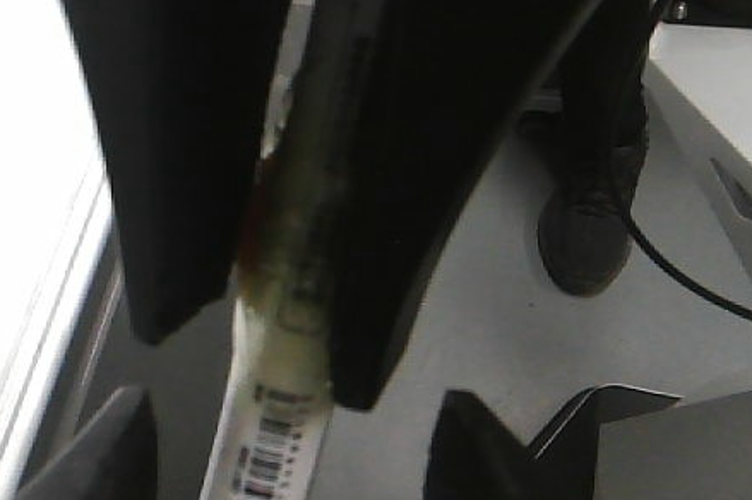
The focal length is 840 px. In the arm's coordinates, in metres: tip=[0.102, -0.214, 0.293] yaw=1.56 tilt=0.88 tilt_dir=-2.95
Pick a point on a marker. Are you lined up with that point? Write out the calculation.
Marker: pixel (261, 476)
Where the gripper would land, going straight down: (290, 449)
Offset right in the picture ≈ -0.001 m
Offset up in the picture ≈ -0.006 m
Picture right, in the arm's axes = (cos(yaw), sin(yaw)) = (cos(1.56), sin(1.56)) = (0.011, 1.000)
Picture up, in the arm's axes = (-sin(yaw), cos(yaw)) = (-1.000, 0.011)
Move = offset right × picture right + offset up × picture up = -0.001 × (0.011, 1.000) + (-0.006) × (-1.000, 0.011) = (0.006, -0.001) m
Goal = tip + move = (0.102, -0.214) + (0.006, -0.001) = (0.108, -0.215) m
Length of the move = √(0.006² + (-0.001)²) = 0.006 m
Lined up (within 0.02 m)? 0.006 < 0.02, so yes
